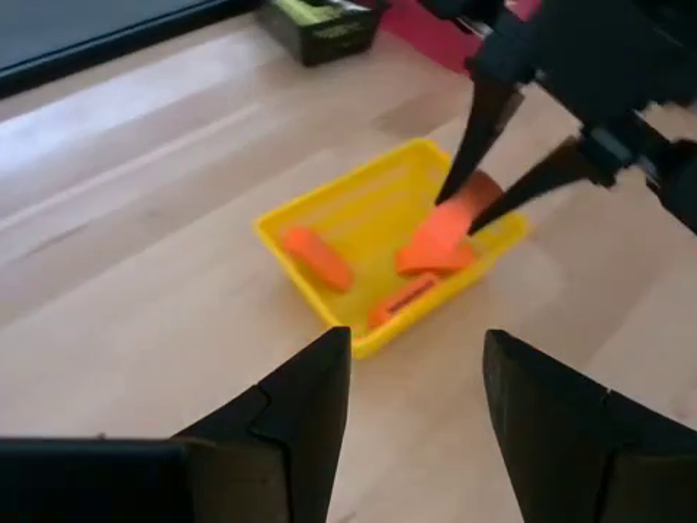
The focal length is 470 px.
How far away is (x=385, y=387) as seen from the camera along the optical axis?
1.008 ft

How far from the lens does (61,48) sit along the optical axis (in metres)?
0.480

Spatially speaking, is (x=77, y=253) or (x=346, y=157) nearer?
(x=77, y=253)

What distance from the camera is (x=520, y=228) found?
1.039 ft

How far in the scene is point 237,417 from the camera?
0.211 feet

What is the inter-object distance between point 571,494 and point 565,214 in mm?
379

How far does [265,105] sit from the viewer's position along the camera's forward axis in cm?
47.0

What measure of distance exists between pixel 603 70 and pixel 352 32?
367mm

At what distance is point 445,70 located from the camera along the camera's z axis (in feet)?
1.707

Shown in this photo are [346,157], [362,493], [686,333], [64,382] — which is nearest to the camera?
[362,493]

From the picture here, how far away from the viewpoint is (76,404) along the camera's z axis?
0.294 meters

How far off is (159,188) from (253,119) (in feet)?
0.376

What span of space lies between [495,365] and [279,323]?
251 mm

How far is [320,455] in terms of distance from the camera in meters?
0.075

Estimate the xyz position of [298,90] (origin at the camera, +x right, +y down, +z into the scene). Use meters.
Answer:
(-0.051, -0.175, 0.487)

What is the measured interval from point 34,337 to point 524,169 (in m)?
0.414

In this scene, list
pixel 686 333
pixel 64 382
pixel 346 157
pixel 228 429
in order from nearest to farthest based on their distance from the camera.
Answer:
pixel 228 429 < pixel 64 382 < pixel 686 333 < pixel 346 157

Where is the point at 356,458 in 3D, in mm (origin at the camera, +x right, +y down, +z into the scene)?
(5, 118, 280)

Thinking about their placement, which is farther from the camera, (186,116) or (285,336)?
(186,116)

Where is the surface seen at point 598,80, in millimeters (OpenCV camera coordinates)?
(107, -77, 195)

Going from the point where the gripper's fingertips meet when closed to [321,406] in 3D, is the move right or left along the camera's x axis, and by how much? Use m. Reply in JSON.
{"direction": "left", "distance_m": 0.020}

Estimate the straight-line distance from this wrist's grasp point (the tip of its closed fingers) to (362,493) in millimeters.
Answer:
198

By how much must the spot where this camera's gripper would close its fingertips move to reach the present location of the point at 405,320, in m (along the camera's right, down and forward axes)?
(0.021, 0.017, 0.187)

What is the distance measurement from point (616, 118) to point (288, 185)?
26.8cm

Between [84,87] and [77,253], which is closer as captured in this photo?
[77,253]

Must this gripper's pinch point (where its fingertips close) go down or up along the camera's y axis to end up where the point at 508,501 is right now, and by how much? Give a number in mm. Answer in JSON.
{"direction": "down", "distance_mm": 121}

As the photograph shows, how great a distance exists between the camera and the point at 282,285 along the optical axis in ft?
1.147
